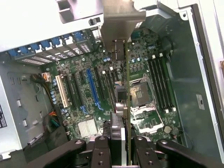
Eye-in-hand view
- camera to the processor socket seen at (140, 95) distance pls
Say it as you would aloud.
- three hundred seventy-three millimetres
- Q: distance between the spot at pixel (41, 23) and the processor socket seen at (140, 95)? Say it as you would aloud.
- three hundred thirty-seven millimetres
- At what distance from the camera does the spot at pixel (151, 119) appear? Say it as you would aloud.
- three hundred seventy-seven millimetres
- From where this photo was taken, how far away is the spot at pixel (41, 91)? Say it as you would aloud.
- three hundred forty-five millimetres
